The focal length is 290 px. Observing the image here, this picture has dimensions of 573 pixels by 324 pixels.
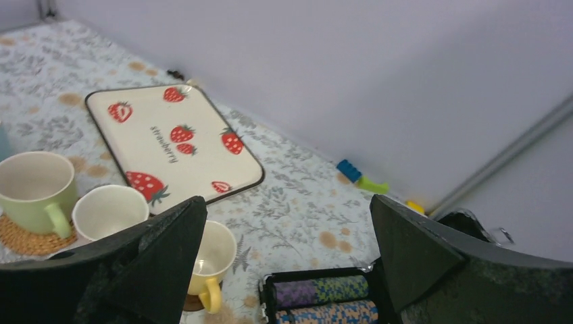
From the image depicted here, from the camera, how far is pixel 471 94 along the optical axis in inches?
23.50

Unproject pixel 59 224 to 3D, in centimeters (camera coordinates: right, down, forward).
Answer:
(-28.1, 7.2, 35.4)

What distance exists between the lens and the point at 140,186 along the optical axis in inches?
20.65

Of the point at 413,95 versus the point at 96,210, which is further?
the point at 413,95

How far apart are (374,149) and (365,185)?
0.094 meters

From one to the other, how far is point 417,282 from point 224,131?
2.144ft

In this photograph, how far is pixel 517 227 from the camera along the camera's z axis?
704mm

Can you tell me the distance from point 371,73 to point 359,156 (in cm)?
22.5

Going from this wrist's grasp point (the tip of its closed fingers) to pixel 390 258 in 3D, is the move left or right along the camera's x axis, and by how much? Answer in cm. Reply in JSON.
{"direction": "right", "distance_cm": 4.3}

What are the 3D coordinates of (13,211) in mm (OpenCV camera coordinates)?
(-338, 57, 354)

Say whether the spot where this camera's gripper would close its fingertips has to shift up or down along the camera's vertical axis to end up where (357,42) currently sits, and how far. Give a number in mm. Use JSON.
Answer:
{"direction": "up", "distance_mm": 276}

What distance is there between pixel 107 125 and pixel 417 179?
0.735m

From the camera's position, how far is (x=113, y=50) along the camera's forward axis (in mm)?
763

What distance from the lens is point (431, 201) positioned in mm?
789

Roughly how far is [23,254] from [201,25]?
0.565m

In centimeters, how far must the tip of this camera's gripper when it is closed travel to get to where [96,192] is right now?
33.0

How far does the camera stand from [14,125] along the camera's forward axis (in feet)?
1.698

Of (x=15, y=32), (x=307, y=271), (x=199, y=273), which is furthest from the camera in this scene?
(x=15, y=32)

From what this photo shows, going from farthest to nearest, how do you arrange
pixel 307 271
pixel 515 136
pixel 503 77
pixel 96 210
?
pixel 515 136
pixel 503 77
pixel 307 271
pixel 96 210

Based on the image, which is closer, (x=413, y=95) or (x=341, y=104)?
(x=413, y=95)

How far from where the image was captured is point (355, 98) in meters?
0.683

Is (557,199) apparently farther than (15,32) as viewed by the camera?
No

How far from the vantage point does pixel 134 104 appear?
657mm

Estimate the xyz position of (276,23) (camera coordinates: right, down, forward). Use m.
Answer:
(-0.027, -0.309, 0.636)

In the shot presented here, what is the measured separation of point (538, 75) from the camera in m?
0.540

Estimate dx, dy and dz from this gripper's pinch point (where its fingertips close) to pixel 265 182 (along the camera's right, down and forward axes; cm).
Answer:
(-5.2, 2.0, 49.9)

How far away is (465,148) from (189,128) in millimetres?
637
